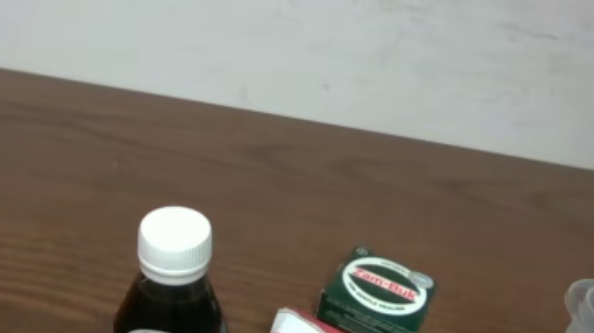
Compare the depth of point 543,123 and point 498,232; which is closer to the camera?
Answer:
The closer one is point 498,232.
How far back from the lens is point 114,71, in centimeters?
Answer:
Approximately 60.7 cm.
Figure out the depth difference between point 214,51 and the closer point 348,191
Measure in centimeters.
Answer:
The gap is 9.6 cm.
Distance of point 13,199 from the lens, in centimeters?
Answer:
That's 40.3 cm.
